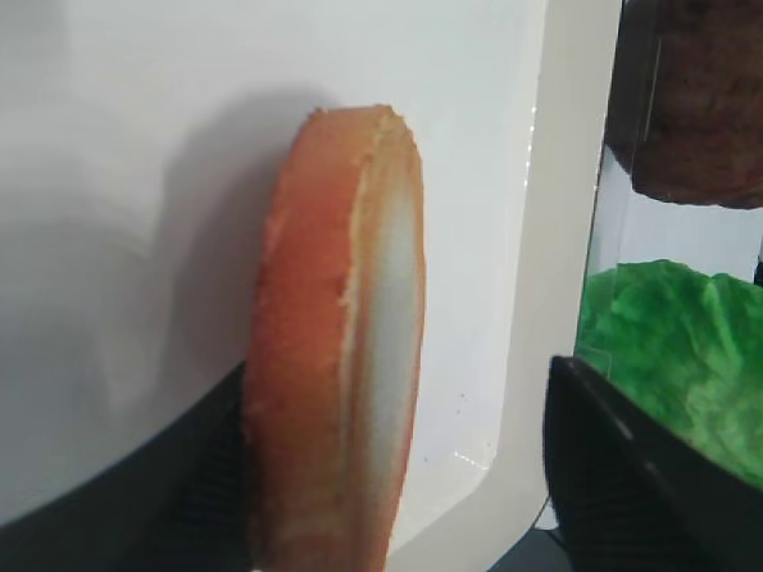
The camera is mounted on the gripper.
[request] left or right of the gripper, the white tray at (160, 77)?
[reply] Left.
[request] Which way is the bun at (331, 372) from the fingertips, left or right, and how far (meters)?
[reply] Left by 0.013 m.
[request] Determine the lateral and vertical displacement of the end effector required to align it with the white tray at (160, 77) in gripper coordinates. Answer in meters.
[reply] Left by 0.049 m / up by 0.054 m.
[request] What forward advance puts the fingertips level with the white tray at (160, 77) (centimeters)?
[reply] 2.3 cm.
